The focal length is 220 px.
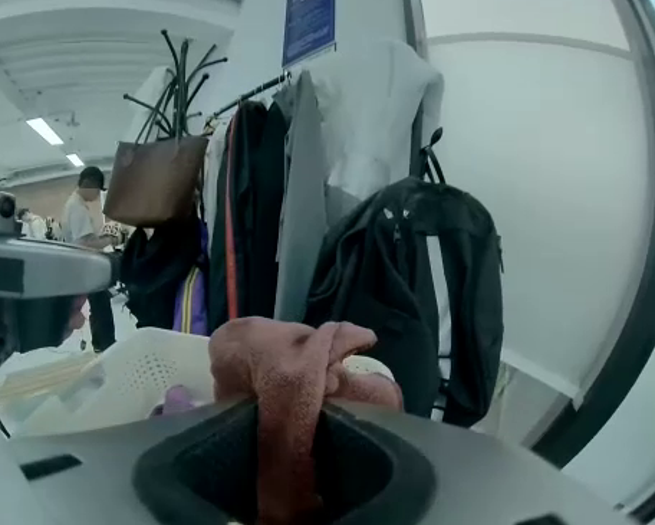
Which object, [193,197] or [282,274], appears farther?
[193,197]

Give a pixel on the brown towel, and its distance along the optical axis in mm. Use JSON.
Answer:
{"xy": [292, 357], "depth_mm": 96}

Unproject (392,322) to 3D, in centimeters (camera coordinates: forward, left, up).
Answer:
(30.2, -9.5, -8.4)

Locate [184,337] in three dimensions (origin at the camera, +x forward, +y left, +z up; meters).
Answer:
(0.243, 0.194, -0.100)

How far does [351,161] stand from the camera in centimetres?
49.4

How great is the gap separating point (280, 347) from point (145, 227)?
696 mm

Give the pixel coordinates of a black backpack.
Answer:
(411, 286)

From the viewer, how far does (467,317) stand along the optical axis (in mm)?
339

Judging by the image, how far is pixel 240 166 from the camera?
487mm

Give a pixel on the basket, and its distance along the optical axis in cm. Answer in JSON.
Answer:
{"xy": [105, 360], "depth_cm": 16.7}

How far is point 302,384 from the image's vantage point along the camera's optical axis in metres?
0.088

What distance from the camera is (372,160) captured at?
1.547ft

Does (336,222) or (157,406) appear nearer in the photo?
(157,406)

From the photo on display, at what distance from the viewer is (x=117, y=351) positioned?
0.187 metres

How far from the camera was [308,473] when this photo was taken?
0.257 feet

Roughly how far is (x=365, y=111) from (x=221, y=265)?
51.9 cm

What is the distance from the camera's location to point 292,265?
43.6 cm

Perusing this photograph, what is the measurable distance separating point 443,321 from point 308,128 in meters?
0.430

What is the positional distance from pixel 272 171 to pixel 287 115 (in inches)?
5.66

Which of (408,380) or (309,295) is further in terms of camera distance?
(309,295)
